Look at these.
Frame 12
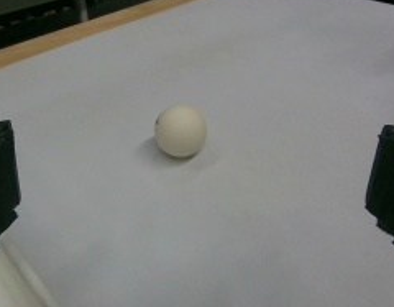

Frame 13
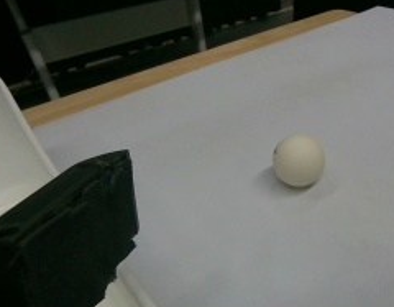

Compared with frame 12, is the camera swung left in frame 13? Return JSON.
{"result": "yes"}
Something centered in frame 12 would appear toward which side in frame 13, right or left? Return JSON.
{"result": "right"}
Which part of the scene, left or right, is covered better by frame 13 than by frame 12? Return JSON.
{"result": "left"}
